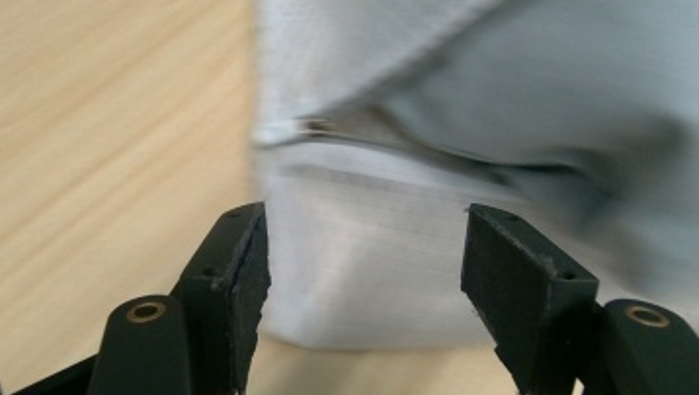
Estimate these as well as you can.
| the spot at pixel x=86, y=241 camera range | 15.6 centimetres |
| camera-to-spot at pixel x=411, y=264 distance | 15.3 centimetres |
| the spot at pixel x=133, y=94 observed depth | 18.9 centimetres |
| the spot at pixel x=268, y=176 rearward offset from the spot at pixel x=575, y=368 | 9.5 centimetres |
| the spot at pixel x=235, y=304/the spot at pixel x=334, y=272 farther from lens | the spot at pixel x=334, y=272 |
